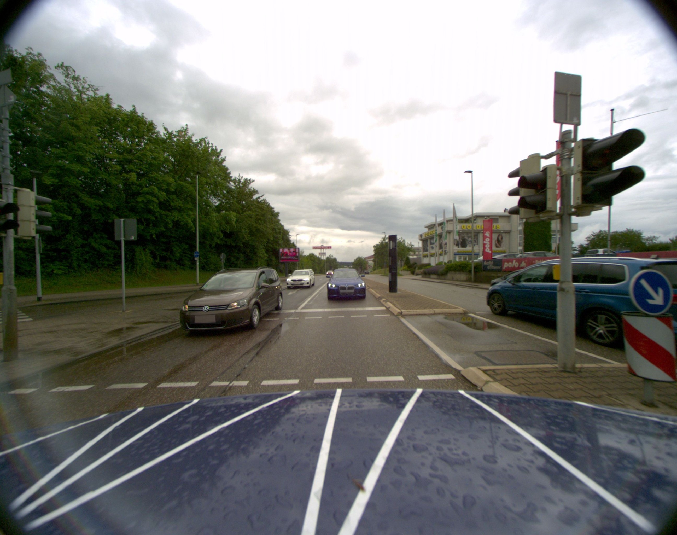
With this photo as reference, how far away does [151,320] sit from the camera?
25.3ft

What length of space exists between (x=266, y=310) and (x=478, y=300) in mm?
9815

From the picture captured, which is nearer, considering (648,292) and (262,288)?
(648,292)

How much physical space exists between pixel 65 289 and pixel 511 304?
2535 cm

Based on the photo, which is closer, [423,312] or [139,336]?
[139,336]

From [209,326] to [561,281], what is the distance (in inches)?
247

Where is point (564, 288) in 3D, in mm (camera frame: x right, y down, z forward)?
(2769, 223, 2930)

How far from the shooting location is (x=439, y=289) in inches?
687

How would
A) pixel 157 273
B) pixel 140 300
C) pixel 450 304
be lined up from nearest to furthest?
pixel 450 304 → pixel 140 300 → pixel 157 273

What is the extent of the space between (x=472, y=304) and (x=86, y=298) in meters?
20.0

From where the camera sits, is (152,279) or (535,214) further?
(152,279)

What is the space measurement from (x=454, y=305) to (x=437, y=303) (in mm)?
868

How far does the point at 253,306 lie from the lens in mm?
6031

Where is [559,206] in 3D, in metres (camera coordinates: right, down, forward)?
(2.62, -0.76, 2.83)

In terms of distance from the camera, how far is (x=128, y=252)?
21.0 metres

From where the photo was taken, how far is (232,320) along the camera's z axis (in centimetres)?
545

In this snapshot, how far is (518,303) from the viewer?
622 cm

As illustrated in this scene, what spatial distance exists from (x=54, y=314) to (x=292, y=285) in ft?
38.0

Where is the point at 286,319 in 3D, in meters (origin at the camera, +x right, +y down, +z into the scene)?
(-1.75, 1.61, 7.77)

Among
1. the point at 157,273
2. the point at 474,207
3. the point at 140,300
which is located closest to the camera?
the point at 140,300

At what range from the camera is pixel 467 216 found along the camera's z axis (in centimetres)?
5268

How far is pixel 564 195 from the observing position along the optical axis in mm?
2857

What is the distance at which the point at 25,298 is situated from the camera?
13.1 m
